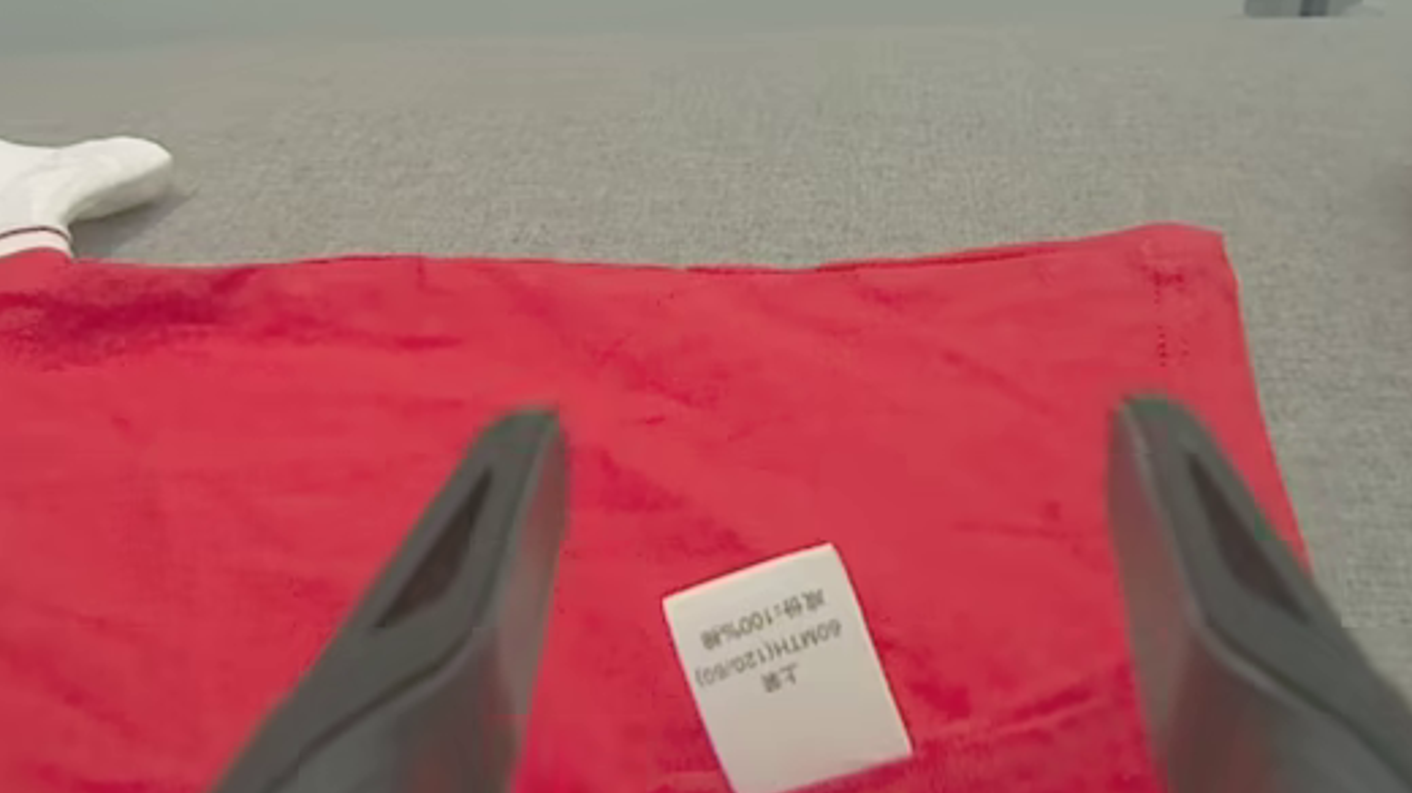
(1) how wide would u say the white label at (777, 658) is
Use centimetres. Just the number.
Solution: 2.5
